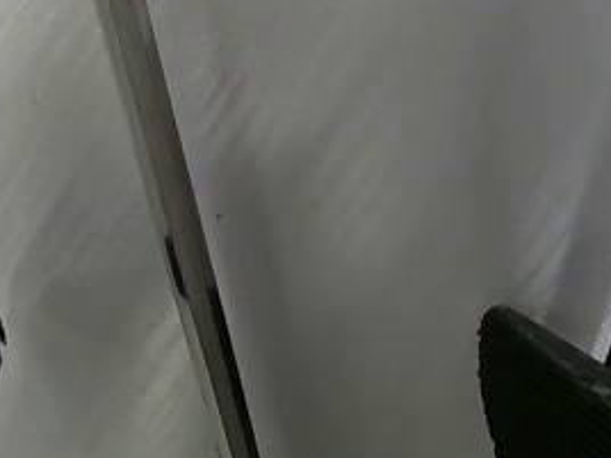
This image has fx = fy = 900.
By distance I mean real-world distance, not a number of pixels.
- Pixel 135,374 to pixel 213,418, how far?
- 0.6 inches
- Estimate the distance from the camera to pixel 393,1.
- 5.6 inches
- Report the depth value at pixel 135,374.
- 6.1 inches
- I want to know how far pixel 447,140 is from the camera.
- 5.8 inches
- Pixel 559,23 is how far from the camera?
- 5.6 inches
